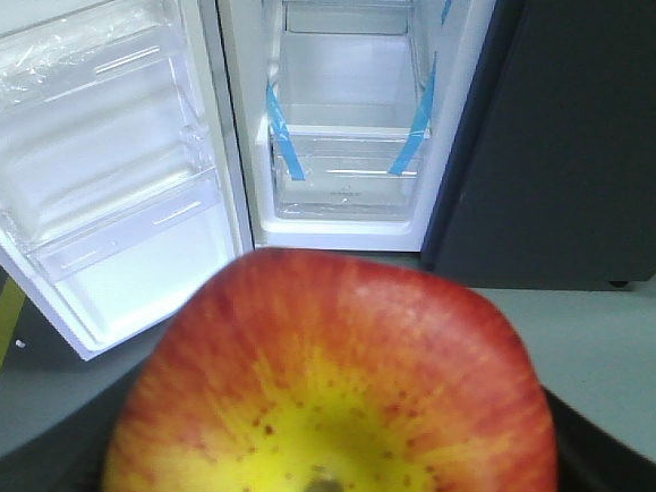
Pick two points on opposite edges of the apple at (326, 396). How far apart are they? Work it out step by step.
Actual size ≈ 6.4 cm
Opposite edges: (129, 396), (544, 396)
Size in the image = 544 − 129 = 415 px
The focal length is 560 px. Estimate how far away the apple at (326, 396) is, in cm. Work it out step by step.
Distance = focal length × actual size / size in the image = 560 × 6.4 / 415 = 8.6 cm
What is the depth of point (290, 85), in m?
1.275
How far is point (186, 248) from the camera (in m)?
1.021
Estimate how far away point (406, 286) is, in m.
0.090
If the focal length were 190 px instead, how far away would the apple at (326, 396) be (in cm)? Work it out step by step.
Distance = focal length × actual size / size in the image = 190 × 6.4 / 415 = 2.9 cm
